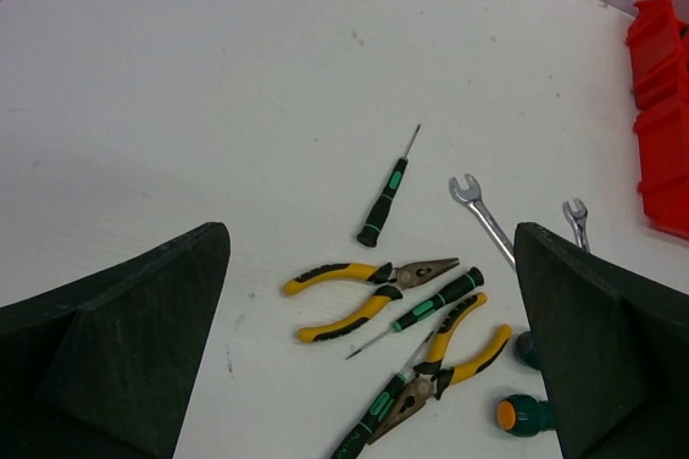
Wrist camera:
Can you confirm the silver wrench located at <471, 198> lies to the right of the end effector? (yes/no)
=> Yes
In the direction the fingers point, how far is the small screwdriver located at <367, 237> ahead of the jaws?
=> 14.6 cm
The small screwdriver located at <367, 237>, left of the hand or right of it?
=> Left
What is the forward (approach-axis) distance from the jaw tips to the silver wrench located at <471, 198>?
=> 21.0 cm
